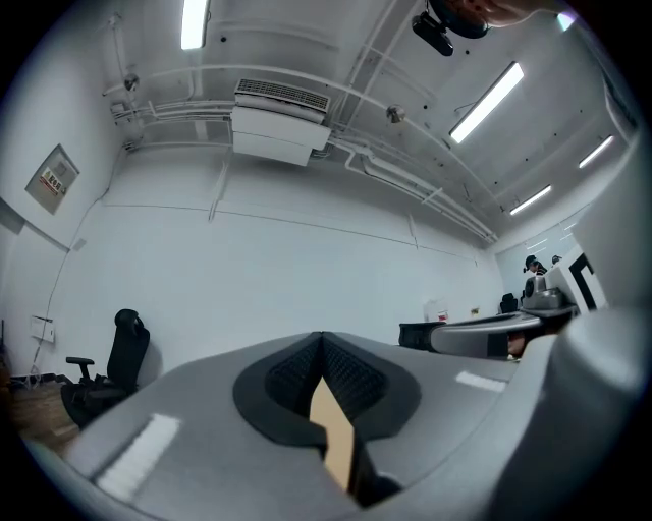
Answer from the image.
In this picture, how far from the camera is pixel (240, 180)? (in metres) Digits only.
1.50

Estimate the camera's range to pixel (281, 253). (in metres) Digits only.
1.34

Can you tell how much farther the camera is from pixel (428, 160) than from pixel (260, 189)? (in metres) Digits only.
0.80

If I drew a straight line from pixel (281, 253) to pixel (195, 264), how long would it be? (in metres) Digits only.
0.74

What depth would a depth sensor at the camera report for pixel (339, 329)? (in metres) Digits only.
1.26

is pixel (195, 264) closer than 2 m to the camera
yes

